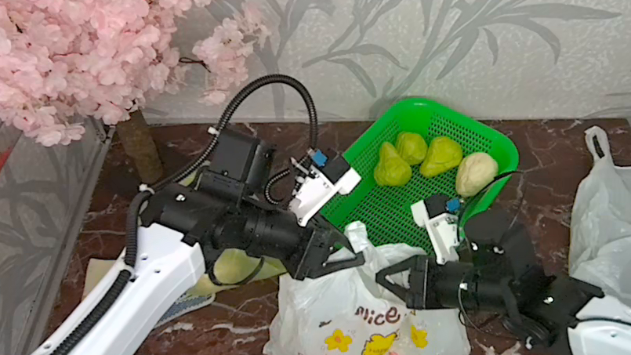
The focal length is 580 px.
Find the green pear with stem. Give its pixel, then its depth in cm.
(390, 171), 107.1 cm
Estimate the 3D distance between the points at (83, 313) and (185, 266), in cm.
9.0
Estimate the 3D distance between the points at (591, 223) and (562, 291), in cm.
43.0
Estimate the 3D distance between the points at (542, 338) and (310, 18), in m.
0.73
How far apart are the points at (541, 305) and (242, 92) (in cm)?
39.4
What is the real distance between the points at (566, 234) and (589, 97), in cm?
35.7
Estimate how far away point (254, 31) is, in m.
0.88
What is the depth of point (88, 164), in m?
1.23
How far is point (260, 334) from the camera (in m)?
0.93
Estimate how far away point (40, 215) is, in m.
1.06
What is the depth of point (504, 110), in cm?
125.8
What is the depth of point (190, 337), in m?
0.93
